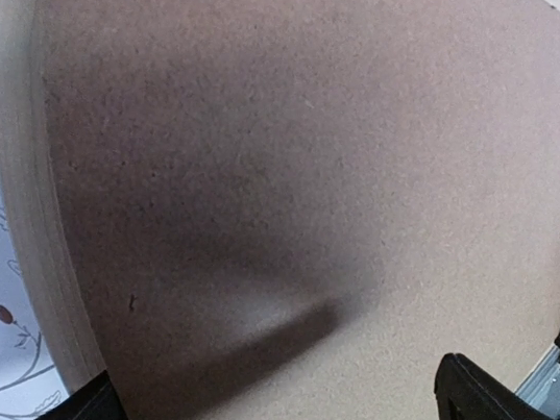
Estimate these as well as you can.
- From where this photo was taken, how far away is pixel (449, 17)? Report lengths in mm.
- 146 mm.
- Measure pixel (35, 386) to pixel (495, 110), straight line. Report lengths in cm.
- 26.1 cm.
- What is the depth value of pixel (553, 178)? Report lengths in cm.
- 24.0 cm.
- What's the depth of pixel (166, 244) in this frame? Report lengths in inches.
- 4.3 in.
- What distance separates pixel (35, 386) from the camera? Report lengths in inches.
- 4.0 in.
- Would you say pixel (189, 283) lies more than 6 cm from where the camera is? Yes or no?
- Yes.
